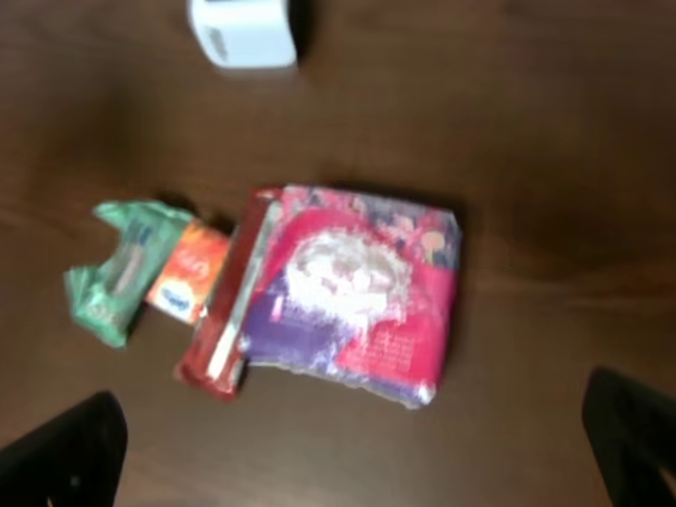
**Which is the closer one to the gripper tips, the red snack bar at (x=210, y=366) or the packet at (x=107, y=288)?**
the red snack bar

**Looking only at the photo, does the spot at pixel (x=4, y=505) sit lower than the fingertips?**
yes

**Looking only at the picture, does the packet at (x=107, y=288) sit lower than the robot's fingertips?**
no

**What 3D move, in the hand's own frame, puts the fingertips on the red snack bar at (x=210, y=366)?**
left 9.6 cm, down 14.4 cm and forward 19.6 cm

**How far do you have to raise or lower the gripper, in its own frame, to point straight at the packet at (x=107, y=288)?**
down 10.4 cm

